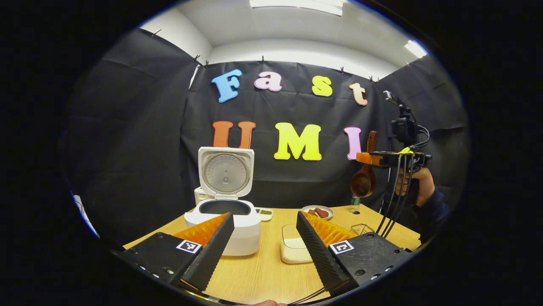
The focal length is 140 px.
camera range to the bottle near [355, 203]: 65 centimeters
the plate near [317, 211] z-depth: 69 centimeters
depth reading for the surface at [318, 200]: 91 centimeters
the surface at [354, 97]–the surface at [228, 121] distance: 106 centimeters
the surface at [228, 128] depth: 94 centimeters
depth separation the white rice container near [294, 248] to the small dish near [265, 213]: 38 centimeters
Euclidean distance the white rice container near [294, 248] to the small dish near [265, 213]: 40 centimeters
